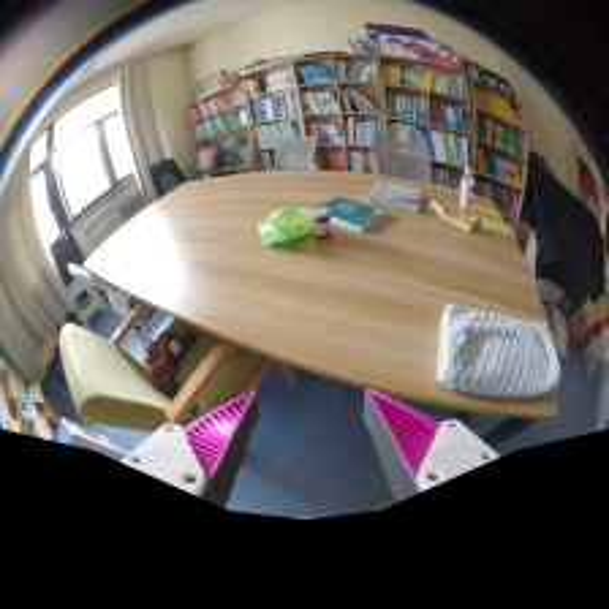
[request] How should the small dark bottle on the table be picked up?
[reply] Grip its sides gently, keeping it upright
[request] Work out how much farther the yellow-green chair at (115, 381) lies from the camera than the grey-white towel at (496, 349) does. Answer in a sentence.
[reply] The yellow-green chair at (115, 381) sits deeper in the scene than the grey-white towel at (496, 349), by 84 mm.
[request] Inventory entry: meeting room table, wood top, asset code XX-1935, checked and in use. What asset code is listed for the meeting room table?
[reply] The listed asset code is XX-1935.
[request] Between the teal book at (354, 213) and the wooden table at (300, 273), what's closest to the camera? Answer in a sentence.
[reply] Of the teal book at (354, 213) and the wooden table at (300, 273), nearest the camera position is the wooden table.
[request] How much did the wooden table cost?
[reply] Can't tell from the photo
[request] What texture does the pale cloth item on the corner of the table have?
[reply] Bumpy and puffy
